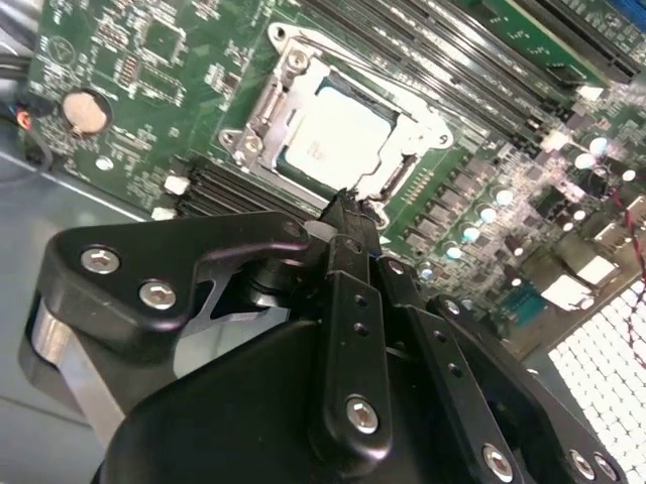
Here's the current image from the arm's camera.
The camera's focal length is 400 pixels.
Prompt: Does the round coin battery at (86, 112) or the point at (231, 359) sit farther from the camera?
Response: The round coin battery at (86, 112).

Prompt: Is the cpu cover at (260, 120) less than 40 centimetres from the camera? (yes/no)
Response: Yes.

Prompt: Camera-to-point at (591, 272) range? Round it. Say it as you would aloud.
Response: Twenty-one centimetres.

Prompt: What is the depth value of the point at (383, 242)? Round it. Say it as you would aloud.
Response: Twenty-three centimetres.

